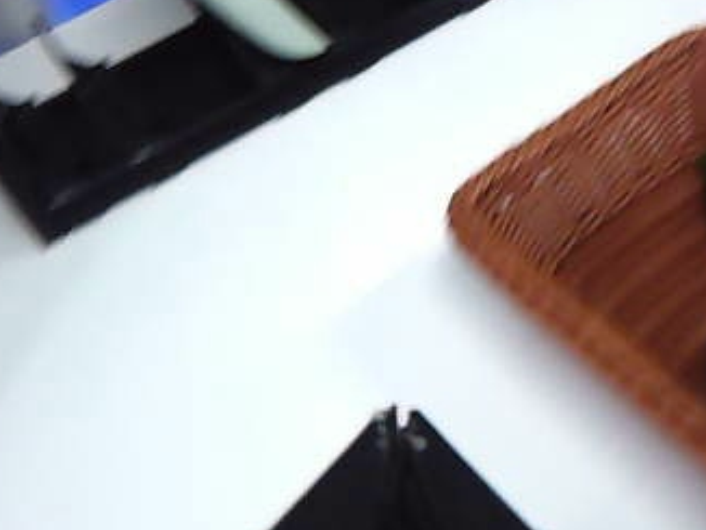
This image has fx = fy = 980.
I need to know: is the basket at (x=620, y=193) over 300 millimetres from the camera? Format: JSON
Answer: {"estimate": true}
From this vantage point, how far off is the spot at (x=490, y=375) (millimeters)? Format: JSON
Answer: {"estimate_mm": 460}
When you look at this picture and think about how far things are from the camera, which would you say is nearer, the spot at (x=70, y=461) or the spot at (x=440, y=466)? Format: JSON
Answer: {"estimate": "spot at (x=440, y=466)"}
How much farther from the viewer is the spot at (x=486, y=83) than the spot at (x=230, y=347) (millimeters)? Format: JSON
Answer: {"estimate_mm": 83}
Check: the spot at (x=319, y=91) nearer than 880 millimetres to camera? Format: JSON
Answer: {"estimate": true}
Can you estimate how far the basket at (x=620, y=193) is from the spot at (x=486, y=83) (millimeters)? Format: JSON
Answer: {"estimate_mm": 139}
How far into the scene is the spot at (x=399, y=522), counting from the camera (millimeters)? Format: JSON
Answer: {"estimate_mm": 110}
